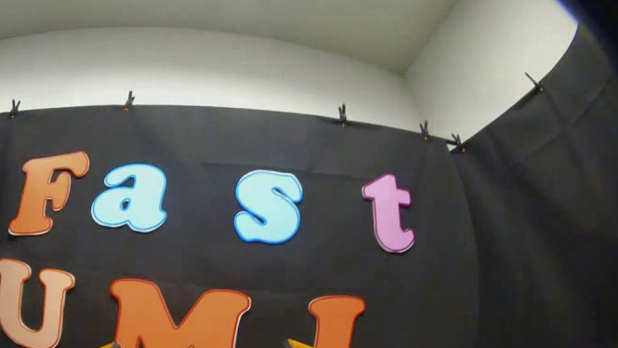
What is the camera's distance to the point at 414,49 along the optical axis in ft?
9.736

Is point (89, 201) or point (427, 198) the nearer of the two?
point (89, 201)

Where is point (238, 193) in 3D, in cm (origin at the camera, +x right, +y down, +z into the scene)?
(-23.3, 7.2, 99.0)

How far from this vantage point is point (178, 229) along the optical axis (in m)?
0.851

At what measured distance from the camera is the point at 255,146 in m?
1.150

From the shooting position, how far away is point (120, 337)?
581mm

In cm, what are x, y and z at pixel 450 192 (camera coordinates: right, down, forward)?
(66.3, 6.4, 130.1)

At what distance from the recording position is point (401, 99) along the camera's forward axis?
9.916 ft

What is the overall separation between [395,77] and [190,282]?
10.750ft

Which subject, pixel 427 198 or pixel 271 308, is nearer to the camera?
pixel 271 308

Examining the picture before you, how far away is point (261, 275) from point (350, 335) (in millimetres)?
363

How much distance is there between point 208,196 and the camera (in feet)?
3.121

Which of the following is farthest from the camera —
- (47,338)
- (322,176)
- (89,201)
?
(322,176)

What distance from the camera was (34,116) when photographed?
3.119ft

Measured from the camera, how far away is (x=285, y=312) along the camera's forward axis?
0.799 m

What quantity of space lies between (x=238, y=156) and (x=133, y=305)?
27.05 inches

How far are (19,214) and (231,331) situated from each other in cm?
87.1
